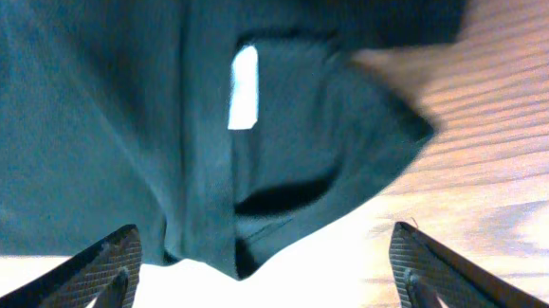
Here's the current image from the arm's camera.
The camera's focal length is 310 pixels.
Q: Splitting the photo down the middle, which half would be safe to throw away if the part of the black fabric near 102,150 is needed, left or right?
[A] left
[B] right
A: [B]
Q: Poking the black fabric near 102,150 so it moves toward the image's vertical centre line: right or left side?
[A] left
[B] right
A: [A]
